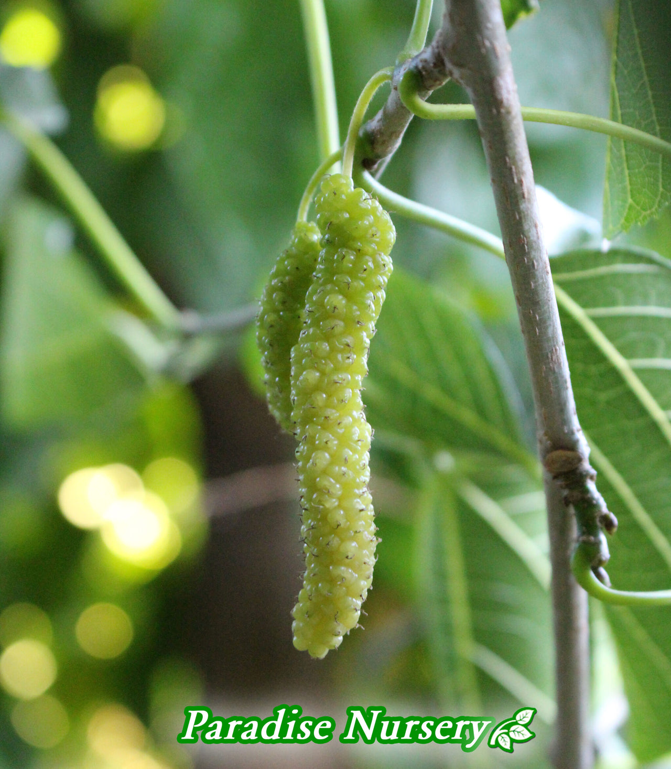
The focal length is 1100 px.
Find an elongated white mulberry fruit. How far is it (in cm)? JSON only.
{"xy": [337, 412], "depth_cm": 17.9}
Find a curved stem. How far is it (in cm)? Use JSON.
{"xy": [432, 217], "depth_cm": 20.4}
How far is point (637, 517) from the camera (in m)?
0.222
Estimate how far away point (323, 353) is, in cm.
17.8
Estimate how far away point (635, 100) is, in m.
0.186
